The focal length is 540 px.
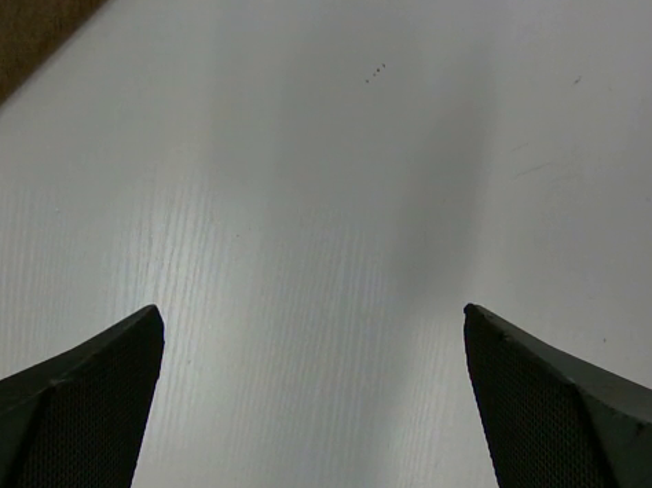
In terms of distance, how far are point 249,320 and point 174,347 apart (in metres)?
0.048

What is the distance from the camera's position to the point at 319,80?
11.53 inches

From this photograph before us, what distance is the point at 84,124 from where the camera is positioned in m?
0.306

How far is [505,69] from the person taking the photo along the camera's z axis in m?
0.284

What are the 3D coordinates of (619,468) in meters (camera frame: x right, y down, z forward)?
(0.039, 0.029, 0.072)

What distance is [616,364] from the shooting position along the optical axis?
289mm

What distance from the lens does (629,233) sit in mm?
284

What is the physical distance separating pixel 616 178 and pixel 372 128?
0.131 metres

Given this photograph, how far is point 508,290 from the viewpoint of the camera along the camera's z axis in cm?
29.2

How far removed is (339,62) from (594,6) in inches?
5.37

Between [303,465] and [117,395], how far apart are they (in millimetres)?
221

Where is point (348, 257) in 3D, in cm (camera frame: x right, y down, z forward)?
(1.2, 0.7, 29.8)

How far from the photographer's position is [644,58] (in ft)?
0.911

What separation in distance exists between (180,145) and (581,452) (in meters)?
0.266

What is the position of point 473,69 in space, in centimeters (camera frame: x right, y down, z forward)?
(7.9, -9.3, 28.5)

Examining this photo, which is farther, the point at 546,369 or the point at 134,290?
the point at 134,290

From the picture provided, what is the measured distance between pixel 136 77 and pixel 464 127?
18.5 centimetres

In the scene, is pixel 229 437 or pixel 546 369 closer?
pixel 546 369

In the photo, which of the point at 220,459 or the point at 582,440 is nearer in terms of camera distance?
the point at 582,440

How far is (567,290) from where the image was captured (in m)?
0.289

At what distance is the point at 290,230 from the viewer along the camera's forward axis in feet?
0.984
